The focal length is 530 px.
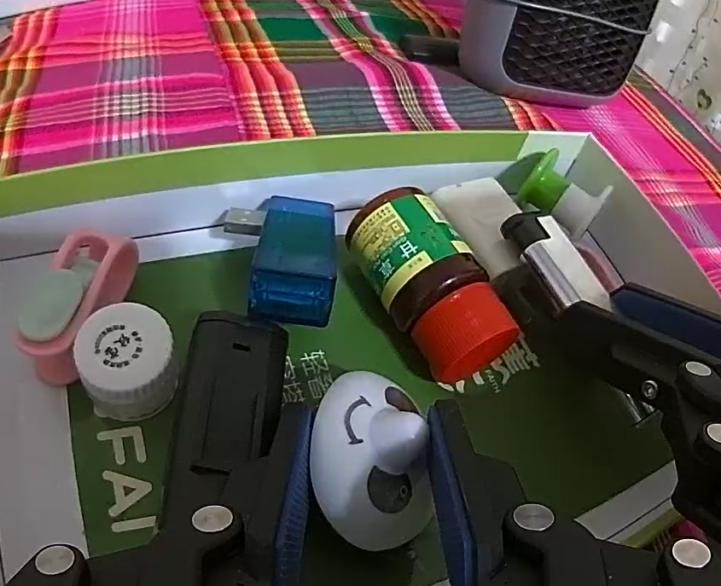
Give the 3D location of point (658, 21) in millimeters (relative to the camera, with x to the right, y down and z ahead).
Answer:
(395, -359, 549)

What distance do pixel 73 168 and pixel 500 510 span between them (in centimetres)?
14.0

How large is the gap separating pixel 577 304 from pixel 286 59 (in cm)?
20.4

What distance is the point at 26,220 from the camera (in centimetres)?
14.0

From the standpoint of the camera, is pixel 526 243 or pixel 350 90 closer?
pixel 526 243

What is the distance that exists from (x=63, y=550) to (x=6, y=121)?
0.204 metres

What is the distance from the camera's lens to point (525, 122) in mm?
263

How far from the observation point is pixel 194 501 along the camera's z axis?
101 millimetres

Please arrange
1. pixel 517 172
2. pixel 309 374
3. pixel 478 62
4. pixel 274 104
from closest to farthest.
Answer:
pixel 309 374 < pixel 517 172 < pixel 274 104 < pixel 478 62

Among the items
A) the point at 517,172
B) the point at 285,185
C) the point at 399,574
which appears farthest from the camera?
the point at 517,172

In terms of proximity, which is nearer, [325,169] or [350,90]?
[325,169]

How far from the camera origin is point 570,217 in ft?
0.617

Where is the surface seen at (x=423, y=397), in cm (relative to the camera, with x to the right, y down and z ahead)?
(1.9, 3.1, 15.2)

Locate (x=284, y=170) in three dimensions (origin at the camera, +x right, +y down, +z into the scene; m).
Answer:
(-0.025, -0.040, 0.166)

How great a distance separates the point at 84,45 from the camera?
0.238 meters

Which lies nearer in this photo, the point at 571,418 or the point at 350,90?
the point at 571,418

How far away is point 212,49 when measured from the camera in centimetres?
25.4

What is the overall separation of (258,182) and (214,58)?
12.7 centimetres

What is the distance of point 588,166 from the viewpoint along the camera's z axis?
210mm

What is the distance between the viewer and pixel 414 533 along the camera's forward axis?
11.3 cm

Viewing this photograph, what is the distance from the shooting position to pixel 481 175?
20.0 cm

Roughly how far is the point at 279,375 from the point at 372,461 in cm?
3.4

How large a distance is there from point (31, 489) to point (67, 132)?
149 mm
